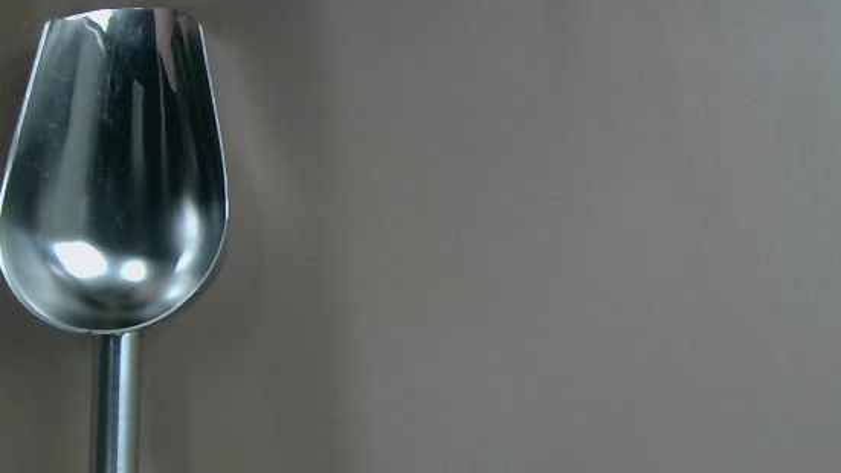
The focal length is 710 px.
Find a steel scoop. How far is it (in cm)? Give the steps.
Pixel: (115, 173)
Endpoints: (8, 286), (203, 286)
Size in the image = 203 - 8 = 195 px
Actual size ≈ 8.0 cm
Depth = focal length * actual size / size in the image = 710 * 8.0 / 195 = 29.1 cm
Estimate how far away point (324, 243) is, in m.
0.345
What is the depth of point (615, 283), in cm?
35.0
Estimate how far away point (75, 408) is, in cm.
34.4
